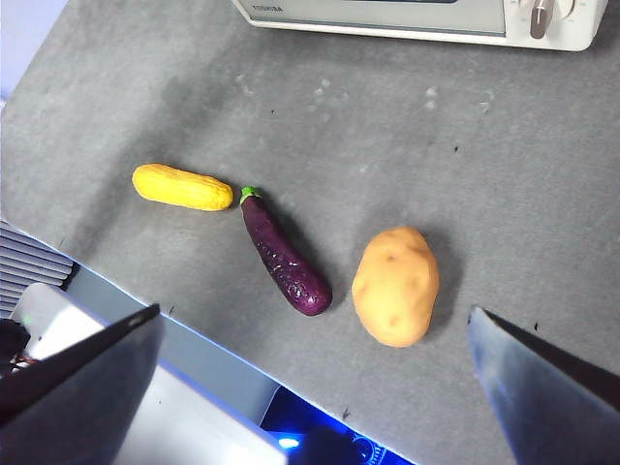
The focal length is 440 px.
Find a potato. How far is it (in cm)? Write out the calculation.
Location: (394, 288)
Endpoints: (381, 342), (410, 227)
Size in pixels = sqrt((410 - 381)**2 + (342 - 227)**2) = 119 px
Real size ~ 9.1 cm
Distance = focal length * real size / size in pixels = 440 * 9.1 / 119 = 33.6 cm
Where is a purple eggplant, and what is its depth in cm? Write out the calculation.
Location: (304, 288)
Endpoints: (265, 263), (291, 243)
Size in pixels = sqrt((291 - 265)**2 + (263 - 243)**2) = 33 px
Real size ~ 3.0 cm
Distance = focal length * real size / size in pixels = 440 * 3.0 / 33 = 40.0 cm
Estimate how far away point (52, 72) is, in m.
0.73
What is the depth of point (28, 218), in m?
0.63
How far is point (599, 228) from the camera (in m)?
0.33
